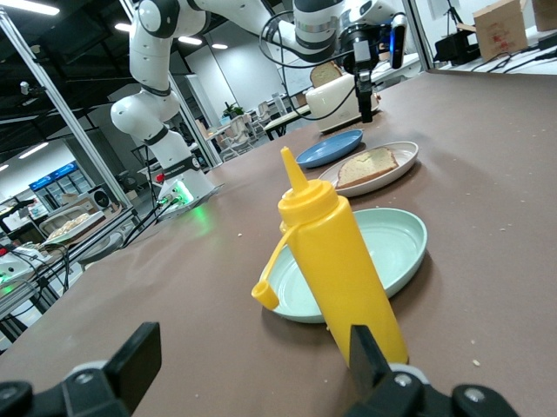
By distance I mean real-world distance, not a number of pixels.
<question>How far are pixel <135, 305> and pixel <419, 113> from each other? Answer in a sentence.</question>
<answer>From pixel <135, 305> to pixel <419, 113> it is 82.8 cm.</answer>
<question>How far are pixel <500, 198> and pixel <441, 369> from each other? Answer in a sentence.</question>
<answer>From pixel <500, 198> to pixel <441, 369> it is 24.2 cm.</answer>
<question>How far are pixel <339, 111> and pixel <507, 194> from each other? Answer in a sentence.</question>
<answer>From pixel <339, 111> to pixel <507, 194> it is 88.0 cm.</answer>
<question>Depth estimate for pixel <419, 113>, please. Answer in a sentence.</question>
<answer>Relative to the camera, pixel <419, 113> sits at a depth of 91.1 cm.</answer>
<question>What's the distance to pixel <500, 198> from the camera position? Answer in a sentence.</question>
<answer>Pixel <500, 198> has a depth from the camera of 38.3 cm.</answer>
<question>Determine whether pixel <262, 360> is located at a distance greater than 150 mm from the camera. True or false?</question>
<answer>True.</answer>
